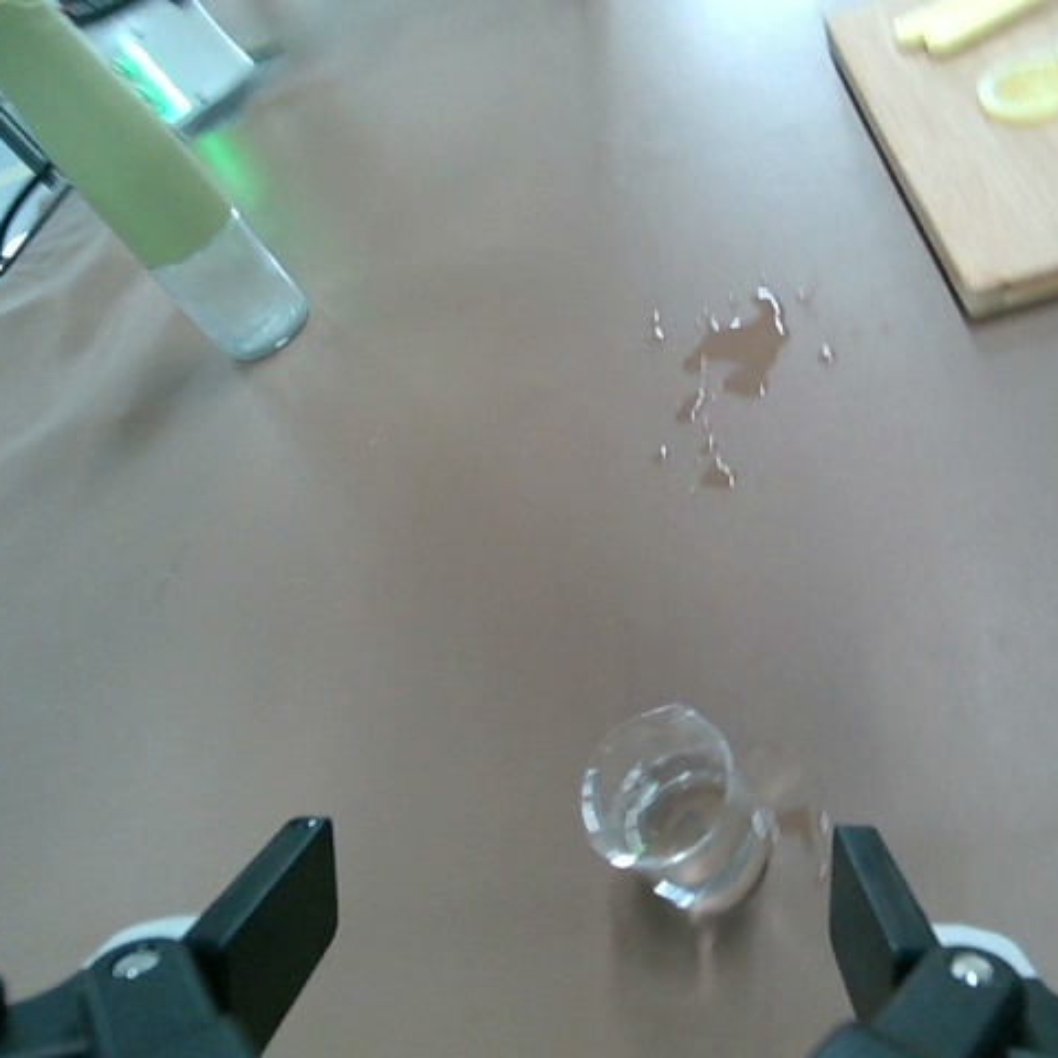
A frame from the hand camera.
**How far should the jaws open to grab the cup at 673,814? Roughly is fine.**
53 millimetres

